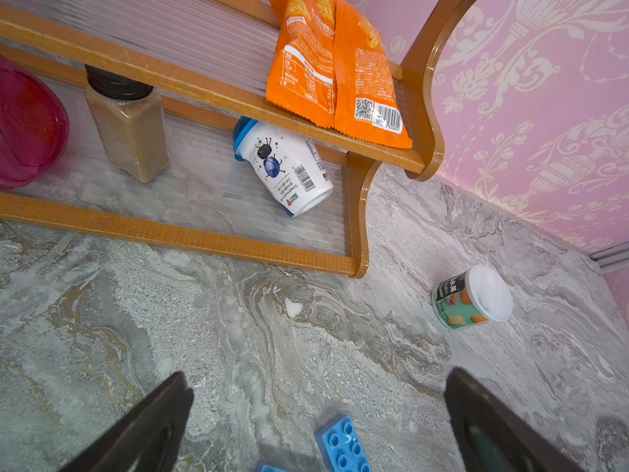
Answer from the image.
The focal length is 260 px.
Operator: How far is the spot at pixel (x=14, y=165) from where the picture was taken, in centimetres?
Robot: 20.8 centimetres
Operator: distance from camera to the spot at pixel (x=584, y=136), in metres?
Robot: 0.440 metres
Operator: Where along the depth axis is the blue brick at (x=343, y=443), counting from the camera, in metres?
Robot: 0.238 metres
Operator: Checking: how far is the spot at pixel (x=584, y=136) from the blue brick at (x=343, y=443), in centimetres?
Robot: 58.4 centimetres
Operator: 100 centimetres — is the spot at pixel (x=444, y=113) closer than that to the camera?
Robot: Yes
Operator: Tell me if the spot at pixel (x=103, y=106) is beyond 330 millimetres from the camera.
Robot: No
